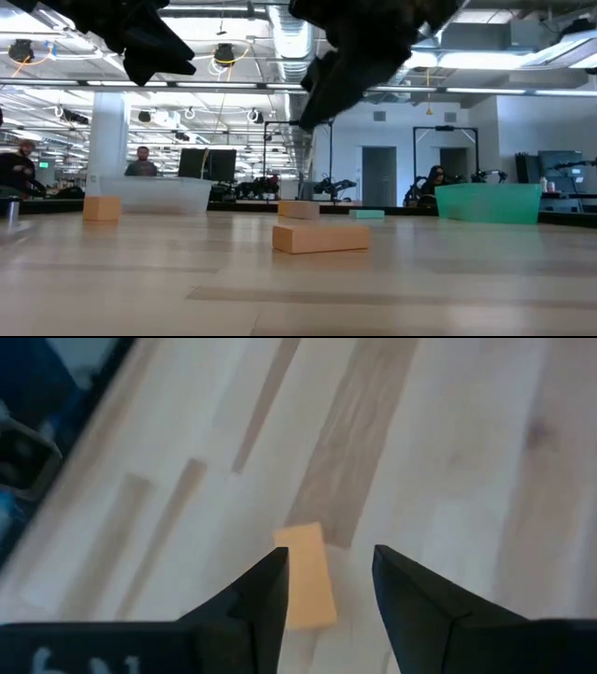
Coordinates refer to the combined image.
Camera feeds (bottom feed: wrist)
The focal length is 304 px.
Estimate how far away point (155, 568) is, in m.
0.221
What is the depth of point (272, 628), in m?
0.077
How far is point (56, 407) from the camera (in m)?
0.243
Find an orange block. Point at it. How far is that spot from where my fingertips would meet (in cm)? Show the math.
Where the fingertips would meet: pixel (331, 559), depth ≈ 10.9 cm
Orange block: pixel (306, 589), depth ≈ 18.8 cm
Forward = object depth - fingertip depth = 18.8 - 10.9 = 7.9 cm
Right of the fingertips ≈ -0.8 cm
Down from the fingertips ≈ 3.2 cm
Straight-line distance = √(forward² + right² + down²) = √(7.9² + (-0.8)² + 3.2²) = 8.6 cm
